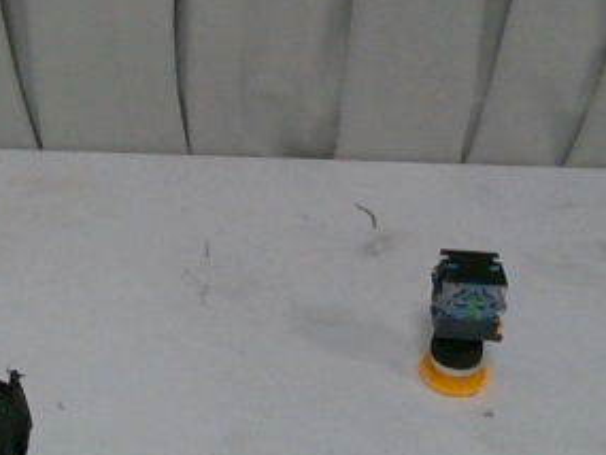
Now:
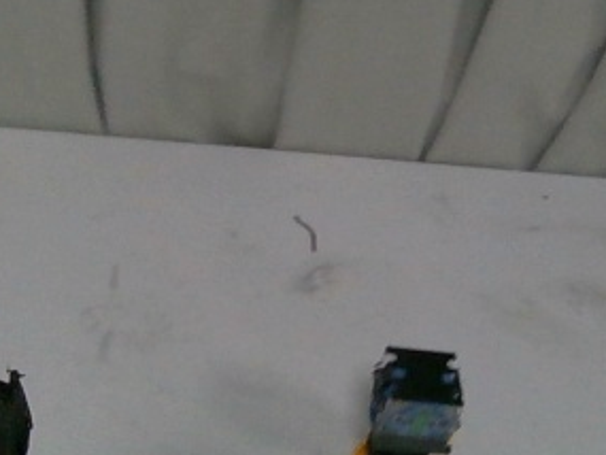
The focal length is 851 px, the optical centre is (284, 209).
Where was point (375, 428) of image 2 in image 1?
[436, 319]
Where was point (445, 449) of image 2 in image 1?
[497, 336]
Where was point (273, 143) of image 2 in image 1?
[333, 154]
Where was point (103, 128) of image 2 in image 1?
[187, 148]
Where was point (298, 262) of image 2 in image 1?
[362, 235]
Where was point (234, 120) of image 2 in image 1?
[299, 132]
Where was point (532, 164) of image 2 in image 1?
[562, 160]
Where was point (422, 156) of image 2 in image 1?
[463, 158]
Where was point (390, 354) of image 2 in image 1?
[443, 255]
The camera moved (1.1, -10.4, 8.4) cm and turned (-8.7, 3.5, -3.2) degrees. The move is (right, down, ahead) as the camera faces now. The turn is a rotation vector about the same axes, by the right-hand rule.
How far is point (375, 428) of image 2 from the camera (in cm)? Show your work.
Same point in image 1: (436, 319)
Lens distortion: small
Without the rotation = (436, 319) rotated by (8.7, -3.5, 3.2) degrees = (379, 196)
Disparity in y = 196 - 428 = -232 px
Pixels from centre = 196 - 209 = -13 px
Depth = (focal length * move down - pixels from centre * move ahead) / disparity = (851 * (-10.4) - (-13) * 8.4) / (-232) = (-8850.4 - (-109.2)) / (-232) = -8741.2 / (-232) = 37.7 cm
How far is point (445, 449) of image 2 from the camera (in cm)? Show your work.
Same point in image 1: (497, 336)
Lens distortion: small
Without the rotation = (497, 336) rotated by (8.7, -3.5, 3.2) degrees = (437, 215)
Disparity in y = 215 - 449 = -234 px
Pixels from centre = 215 - 209 = 6 px
Depth = (focal length * move down - pixels from centre * move ahead) / disparity = (851 * (-10.4) - 6 * 8.4) / (-234) = (-8850.4 - 50.4) / (-234) = -8900.8 / (-234) = 38.0 cm
